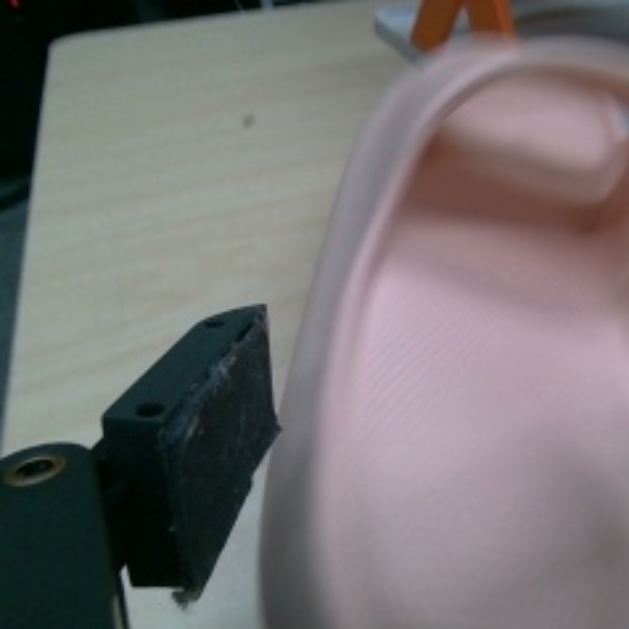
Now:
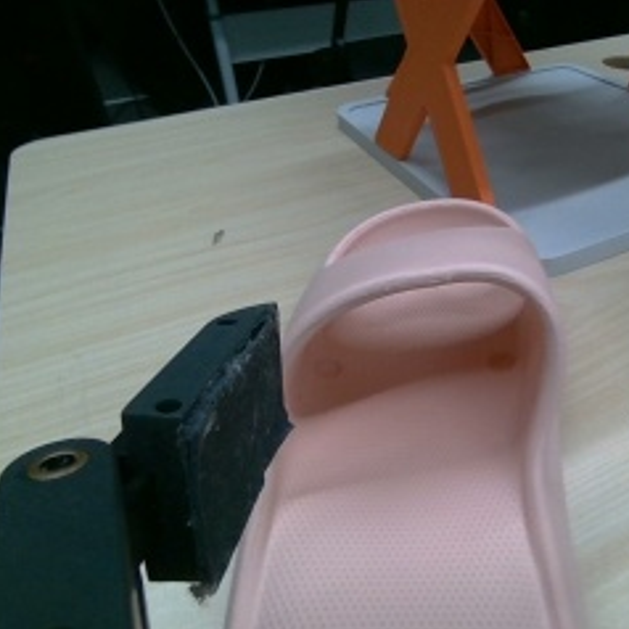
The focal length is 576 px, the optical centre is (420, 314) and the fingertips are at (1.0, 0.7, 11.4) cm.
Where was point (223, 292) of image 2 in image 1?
[255, 170]
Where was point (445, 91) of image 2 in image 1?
out of view
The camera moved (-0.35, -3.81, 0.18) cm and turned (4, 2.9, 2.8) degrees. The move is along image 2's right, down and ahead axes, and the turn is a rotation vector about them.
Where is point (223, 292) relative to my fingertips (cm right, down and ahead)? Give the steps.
In image 1: (255, 170)
Lens distortion: small
Corrected for the turn = (255, 170) rotated by (-4, -2.9, -2.8) degrees = (220, 219)
Shift in y = 219 - 292 = -73 px
Pixels from centre = 219 - 314 = -95 px
Depth = (focal length * move down - pixels from centre * move ahead) / shift = (576 * (-3.81) - (-95) * 0.18) / (-73) = (-2194.56 - (-17.1)) / (-73) = -2177.46 / (-73) = 29.8 cm
Right of the camera = (x - centre x) * depth / focal length = (223 - 420) * 29.8 / 576 = -10.2 cm
Down from the camera = (y - centre y) * depth / focal length = (292 - 314) * 29.8 / 576 = -1.1 cm
From the fingertips = (right, down, depth) - fingertips = (-10.2, -1.1, 29.8) - (1.0, 0.7, 11.4) = (-11.2, -1.8, 18.4) cm
If I closed now, would that point be between the fingertips? no
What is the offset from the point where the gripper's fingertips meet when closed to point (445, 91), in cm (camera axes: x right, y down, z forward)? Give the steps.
In image 1: out of view, so can't triangulate
Depth: about 29.4 cm
Right of the camera = (x - centre x) * depth / focal length = (445 - 420) * 29.4 / 576 = 1.3 cm
Down from the camera = (y - centre y) * depth / focal length = (91 - 314) * 29.4 / 576 = -11.4 cm
From the fingertips = (right, down, depth) - fingertips = (1.3, -11.4, 29.4) - (1.0, 0.7, 11.4) = (0.3, -12.1, 18.0) cm
If I closed now, would that point be between the fingertips? no
